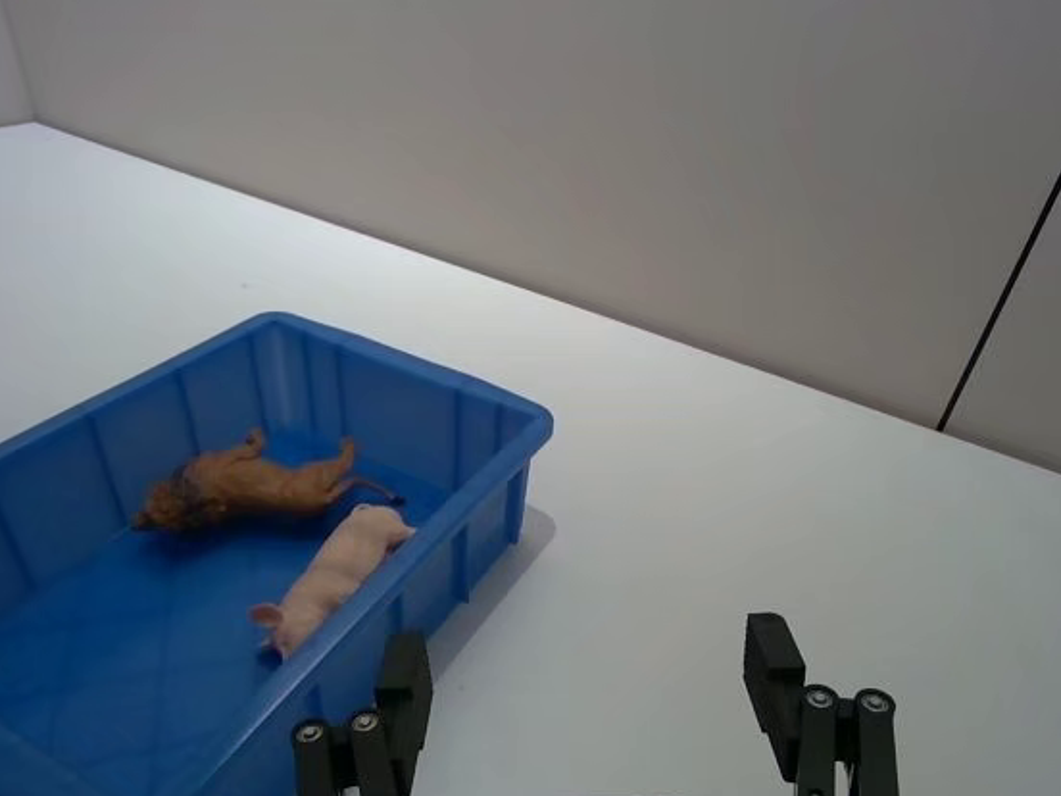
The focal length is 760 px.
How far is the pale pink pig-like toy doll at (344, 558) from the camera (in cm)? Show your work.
Actual span: about 7.8 cm
Edge pixels: (271, 632), (393, 510)
Span in the image = sqrt((393 - 271)^2 + (632 - 510)^2) = 173 px
Depth = focal length * actual span / span in the image = 760 * 7.8 / 173 = 34.3 cm
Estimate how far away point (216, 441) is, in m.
0.40
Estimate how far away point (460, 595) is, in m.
0.35
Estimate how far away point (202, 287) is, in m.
0.57
